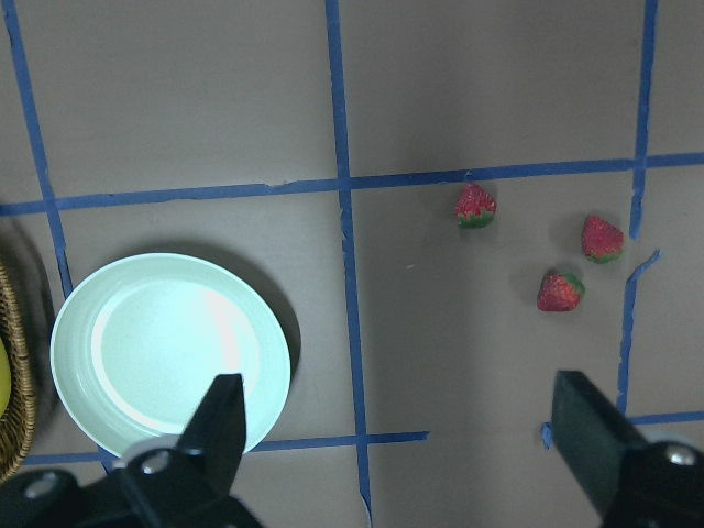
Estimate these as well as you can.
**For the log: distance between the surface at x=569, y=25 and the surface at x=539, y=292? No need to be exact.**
Somewhere around 21cm.

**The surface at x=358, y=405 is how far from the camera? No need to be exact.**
Close to 46cm.

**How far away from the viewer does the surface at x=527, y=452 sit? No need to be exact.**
It's about 48cm away.

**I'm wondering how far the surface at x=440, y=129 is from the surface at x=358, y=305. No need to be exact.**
I get 16cm.

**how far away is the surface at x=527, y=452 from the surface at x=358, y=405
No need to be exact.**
Close to 17cm.

